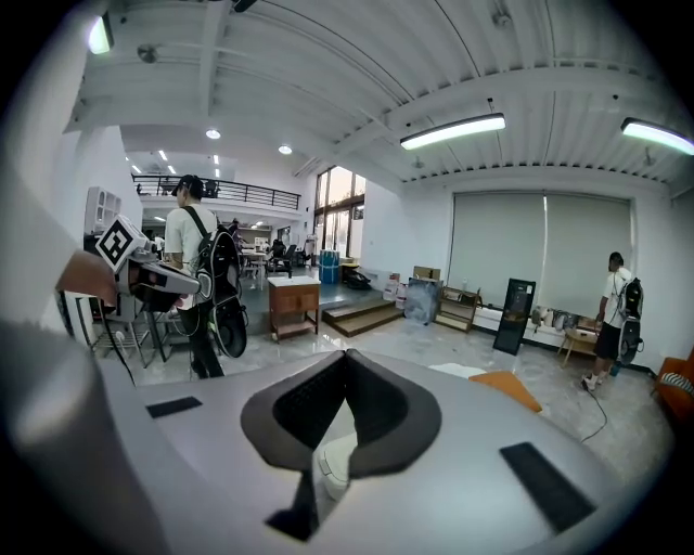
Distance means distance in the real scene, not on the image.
Measured point to point, pixel <487, 381> and pixel <317, 349> are 1.74 meters apart.
Judging by eye, pixel <357, 198> is 5.05 meters from the camera.
Looking through the camera, pixel <487, 381> is about 0.90 meters away.
Pixel <462, 305> appears at a camera distance of 2.61 meters.
Out of pixel <317, 349> and pixel <279, 155>, closest to the camera is pixel <317, 349>.
From the lens, pixel <290, 199> is about 7.27 meters away.
From the lens, pixel <478, 189> is about 2.38 meters away.
